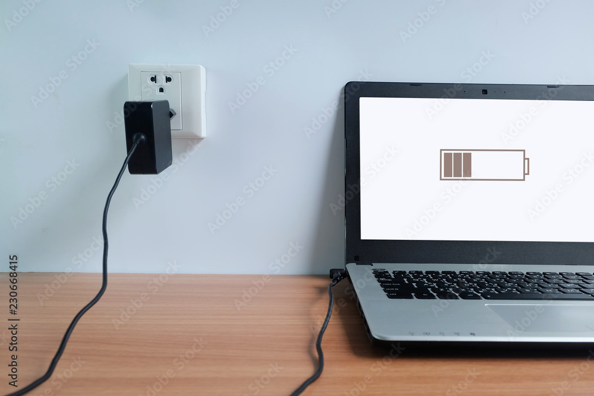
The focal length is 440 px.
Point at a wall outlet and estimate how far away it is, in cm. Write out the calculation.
Position in the image: (174, 92)
Edge pixels: (132, 63), (205, 120)
Apparent size = √((205 - 132)² + (120 - 63)²) = 93 px
Real size ≈ 10.9 cm
Distance from the camera = focal length · real size / apparent size = 440 · 10.9 / 93 = 51.6 cm
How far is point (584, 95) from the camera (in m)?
0.518
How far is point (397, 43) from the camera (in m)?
0.531
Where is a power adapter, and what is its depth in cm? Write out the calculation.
Position in the image: (153, 133)
Edge pixels: (146, 101), (151, 174)
Apparent size = √((151 - 146)² + (174 - 101)²) = 73 px
Real size ≈ 7.7 cm
Distance from the camera = focal length · real size / apparent size = 440 · 7.7 / 73 = 46.4 cm
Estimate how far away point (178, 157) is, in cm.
53.4
